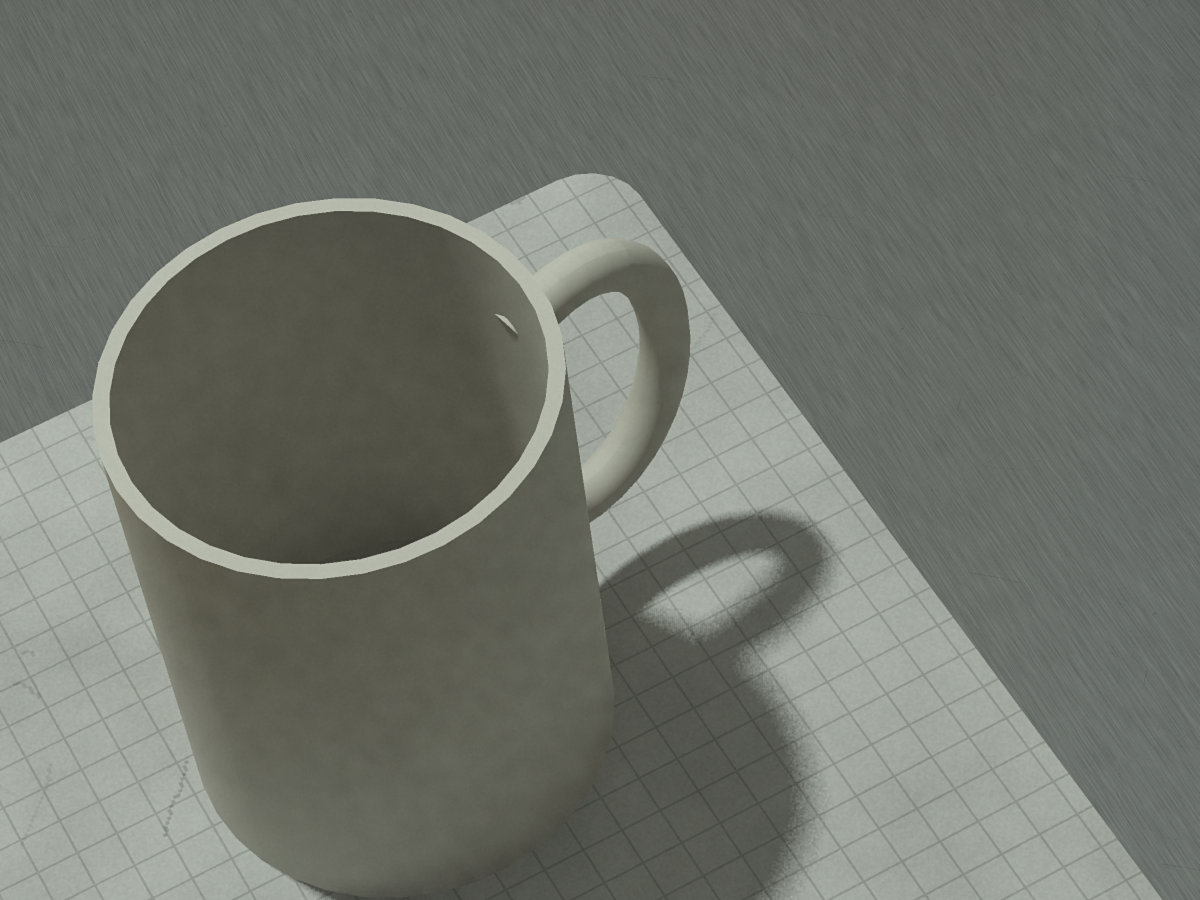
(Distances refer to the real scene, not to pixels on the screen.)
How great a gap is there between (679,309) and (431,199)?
133.7 cm

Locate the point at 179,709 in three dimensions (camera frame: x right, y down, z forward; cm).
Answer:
(-7.9, 4.9, 74.8)

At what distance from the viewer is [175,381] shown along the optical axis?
0.724 meters

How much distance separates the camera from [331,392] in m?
0.755

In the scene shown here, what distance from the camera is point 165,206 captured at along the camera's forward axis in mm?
2086

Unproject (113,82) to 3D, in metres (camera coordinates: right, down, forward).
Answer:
(-0.263, -0.199, 2.141)

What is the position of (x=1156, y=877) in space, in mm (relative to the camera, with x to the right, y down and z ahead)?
(253, 195, 1801)

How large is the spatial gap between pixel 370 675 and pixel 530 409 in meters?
0.070

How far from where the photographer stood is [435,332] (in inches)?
29.01

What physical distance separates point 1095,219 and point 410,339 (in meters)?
1.324

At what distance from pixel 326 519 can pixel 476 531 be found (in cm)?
12.0

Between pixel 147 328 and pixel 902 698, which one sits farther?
pixel 902 698

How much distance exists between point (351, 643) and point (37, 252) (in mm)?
1423

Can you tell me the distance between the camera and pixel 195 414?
736 mm

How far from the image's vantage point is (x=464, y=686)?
702 millimetres

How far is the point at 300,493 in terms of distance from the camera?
0.775 meters

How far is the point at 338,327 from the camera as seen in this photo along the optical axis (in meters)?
0.739

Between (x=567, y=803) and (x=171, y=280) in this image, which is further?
(x=567, y=803)

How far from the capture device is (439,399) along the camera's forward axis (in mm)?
755

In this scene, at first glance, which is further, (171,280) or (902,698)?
(902,698)

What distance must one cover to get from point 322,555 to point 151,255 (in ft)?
4.239
